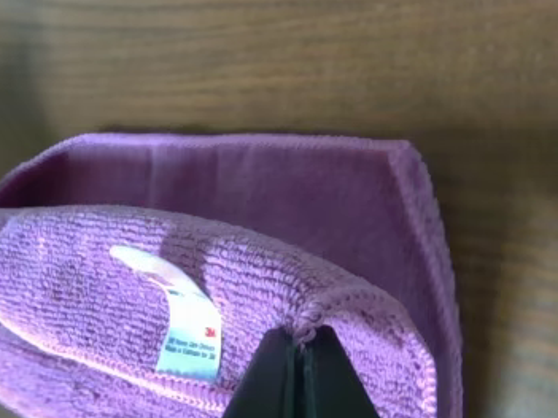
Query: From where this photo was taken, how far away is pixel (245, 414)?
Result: about 6.8 cm
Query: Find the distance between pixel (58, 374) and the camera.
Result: about 21.7 cm
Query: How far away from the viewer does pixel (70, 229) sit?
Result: about 17.7 cm
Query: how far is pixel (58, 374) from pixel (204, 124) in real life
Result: about 11.9 cm
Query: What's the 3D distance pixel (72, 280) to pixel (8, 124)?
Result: about 19.5 cm
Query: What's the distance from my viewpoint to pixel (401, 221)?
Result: about 15.6 cm
